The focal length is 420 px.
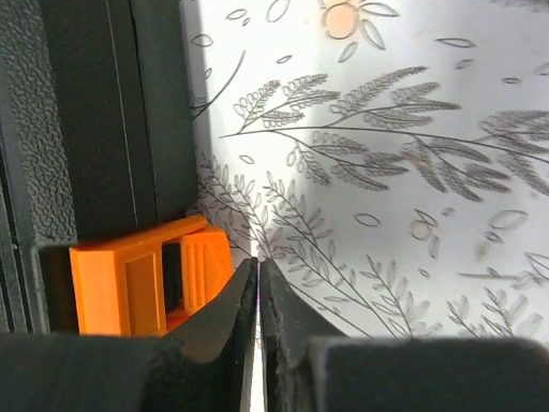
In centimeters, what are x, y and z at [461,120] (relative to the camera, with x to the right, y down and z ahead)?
(5.2, -2.4, 11.8)

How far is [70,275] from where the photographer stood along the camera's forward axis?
4.54 inches

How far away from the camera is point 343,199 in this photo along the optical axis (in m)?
0.139

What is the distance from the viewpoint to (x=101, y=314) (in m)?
0.116

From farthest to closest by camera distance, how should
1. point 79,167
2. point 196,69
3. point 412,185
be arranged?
point 196,69 → point 412,185 → point 79,167

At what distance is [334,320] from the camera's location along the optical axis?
150 mm

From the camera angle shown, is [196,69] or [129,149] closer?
[129,149]

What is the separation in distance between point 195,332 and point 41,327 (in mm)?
63

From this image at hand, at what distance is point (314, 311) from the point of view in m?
0.094

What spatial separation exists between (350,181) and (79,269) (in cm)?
8.5

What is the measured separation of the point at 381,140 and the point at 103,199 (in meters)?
0.083

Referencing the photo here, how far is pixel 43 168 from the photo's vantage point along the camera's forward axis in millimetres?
104

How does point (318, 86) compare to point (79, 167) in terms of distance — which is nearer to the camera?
point (79, 167)

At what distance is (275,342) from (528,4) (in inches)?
4.03

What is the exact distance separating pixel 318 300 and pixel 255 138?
0.203 ft

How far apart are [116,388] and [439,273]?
11.8 centimetres

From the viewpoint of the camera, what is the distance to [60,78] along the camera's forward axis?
0.101 meters

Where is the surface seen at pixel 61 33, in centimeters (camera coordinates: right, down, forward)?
(-5.2, -4.2, 10.0)

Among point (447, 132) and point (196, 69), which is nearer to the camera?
point (447, 132)

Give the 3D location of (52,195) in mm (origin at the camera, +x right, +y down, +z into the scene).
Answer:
(-57, -3, 106)

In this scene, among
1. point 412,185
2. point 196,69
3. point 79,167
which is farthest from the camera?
point 196,69

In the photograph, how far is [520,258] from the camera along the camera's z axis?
0.119 m

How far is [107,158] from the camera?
11.4 cm
